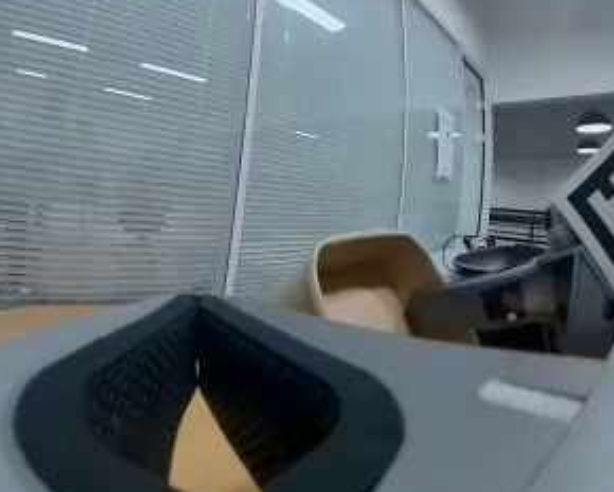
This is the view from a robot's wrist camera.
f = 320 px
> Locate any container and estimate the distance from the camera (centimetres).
<375, 276>, 28 cm
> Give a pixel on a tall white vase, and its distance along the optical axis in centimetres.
I can't answer that: there isn't a tall white vase in the photo.
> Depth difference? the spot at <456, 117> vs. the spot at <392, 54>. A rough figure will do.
85 cm
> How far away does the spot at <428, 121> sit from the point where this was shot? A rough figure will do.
202 cm
